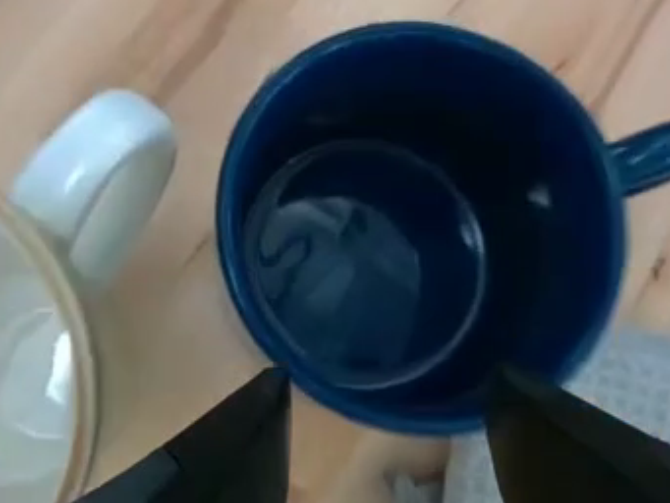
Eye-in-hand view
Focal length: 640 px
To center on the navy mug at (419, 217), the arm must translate right.
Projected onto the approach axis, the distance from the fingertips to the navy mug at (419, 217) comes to 11.2 cm.
